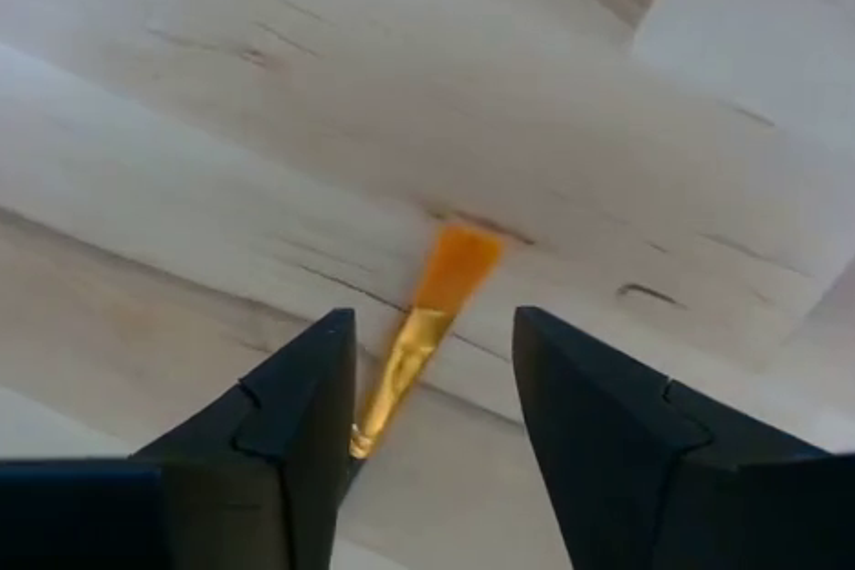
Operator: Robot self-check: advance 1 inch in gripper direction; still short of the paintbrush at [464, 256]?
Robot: Nope.
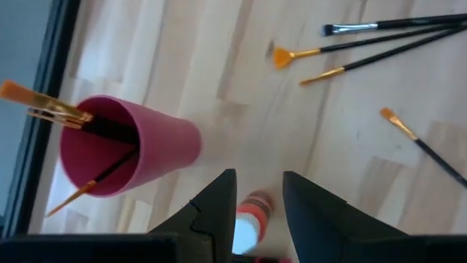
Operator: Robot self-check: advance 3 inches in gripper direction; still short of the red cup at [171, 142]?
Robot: Yep.
